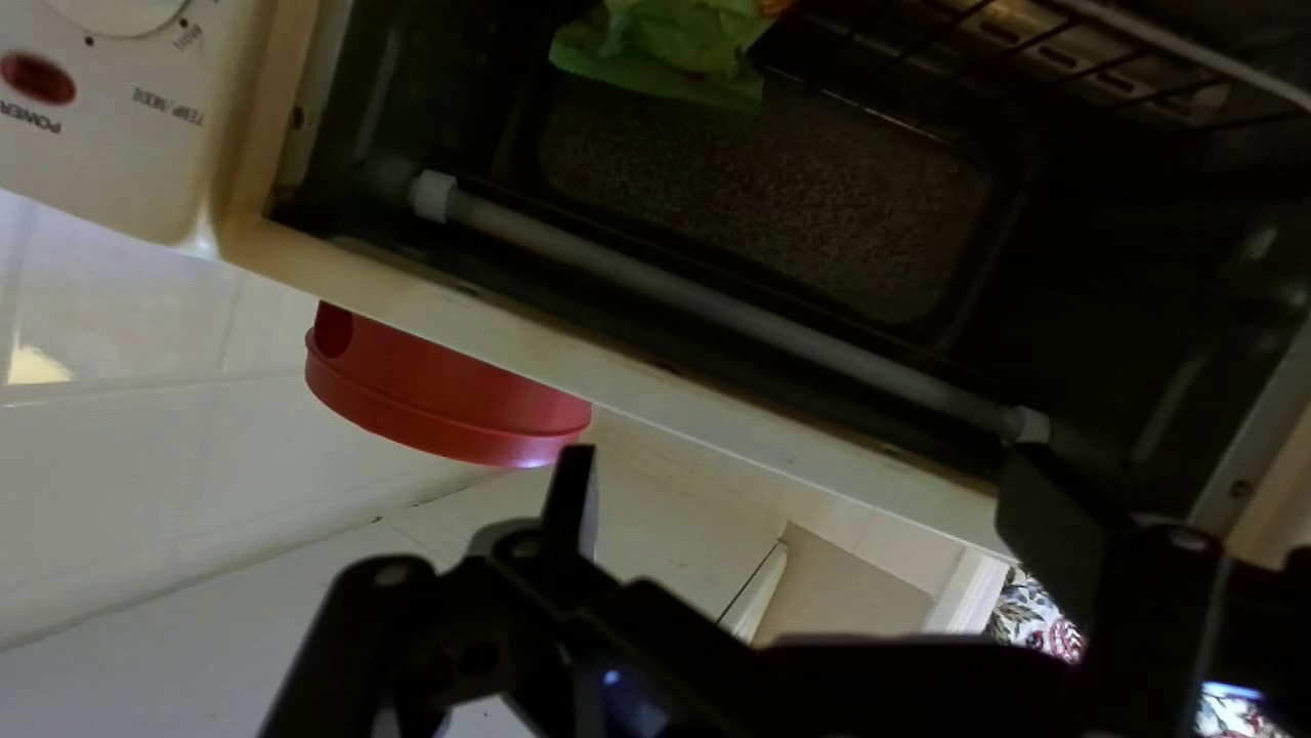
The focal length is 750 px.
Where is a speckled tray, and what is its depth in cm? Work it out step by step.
Pixel: (807, 188)
Edge pixels: (559, 91), (961, 253)
Apparent span = sqrt((961 - 559)**2 + (253 - 91)**2) = 433 px
Physical span ~ 22.8 cm
Depth = focal length * physical span / apparent span = 750 * 22.8 / 433 = 39.5 cm
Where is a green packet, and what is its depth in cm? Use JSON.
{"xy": [662, 47], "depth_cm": 26.1}
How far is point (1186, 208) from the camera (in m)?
0.26
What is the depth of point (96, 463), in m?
0.39
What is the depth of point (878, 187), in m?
0.40
